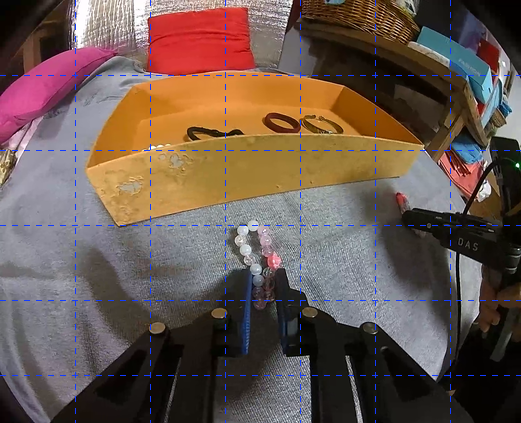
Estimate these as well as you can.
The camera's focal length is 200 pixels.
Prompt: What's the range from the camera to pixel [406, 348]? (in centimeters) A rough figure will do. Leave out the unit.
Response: 10

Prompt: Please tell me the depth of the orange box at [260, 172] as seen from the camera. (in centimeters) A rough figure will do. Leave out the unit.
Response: 14

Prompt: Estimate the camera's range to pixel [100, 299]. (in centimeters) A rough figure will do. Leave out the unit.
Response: 10

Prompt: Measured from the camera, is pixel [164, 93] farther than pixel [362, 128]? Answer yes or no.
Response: No

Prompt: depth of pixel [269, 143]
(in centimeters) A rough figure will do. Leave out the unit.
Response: 12

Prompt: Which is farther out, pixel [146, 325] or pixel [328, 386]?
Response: pixel [146, 325]

